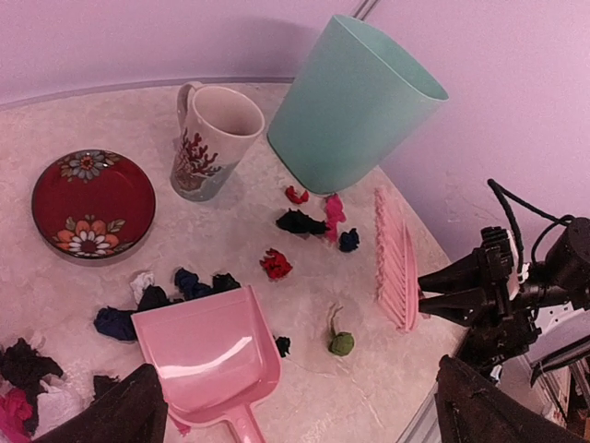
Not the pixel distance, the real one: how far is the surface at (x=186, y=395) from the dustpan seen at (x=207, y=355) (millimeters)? 50 millimeters
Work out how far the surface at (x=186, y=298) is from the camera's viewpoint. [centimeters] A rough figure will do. 35 centimeters
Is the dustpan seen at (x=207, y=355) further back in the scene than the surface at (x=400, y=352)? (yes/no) no
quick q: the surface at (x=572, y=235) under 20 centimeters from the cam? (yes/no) no
